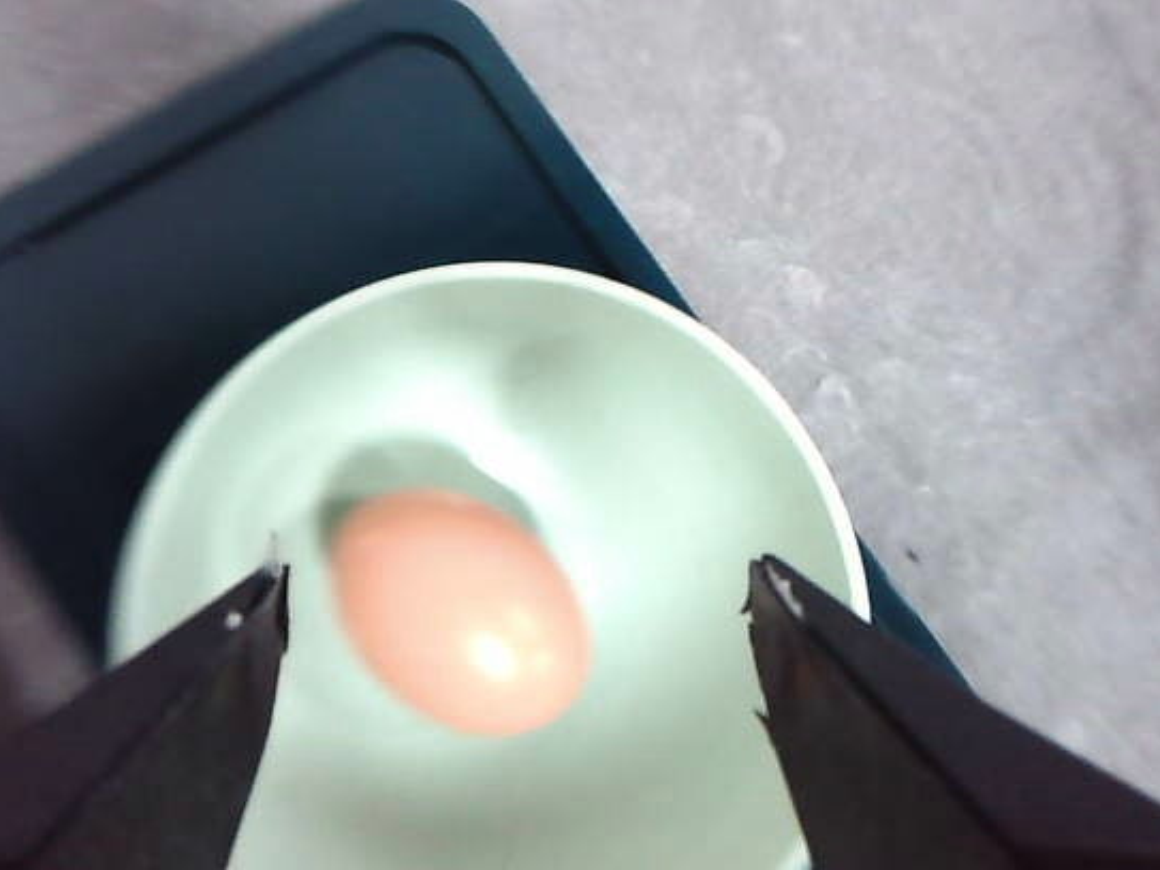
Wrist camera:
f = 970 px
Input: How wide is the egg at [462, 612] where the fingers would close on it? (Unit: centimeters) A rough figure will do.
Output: 5 centimeters
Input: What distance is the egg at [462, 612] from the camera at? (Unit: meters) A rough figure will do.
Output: 0.21 meters
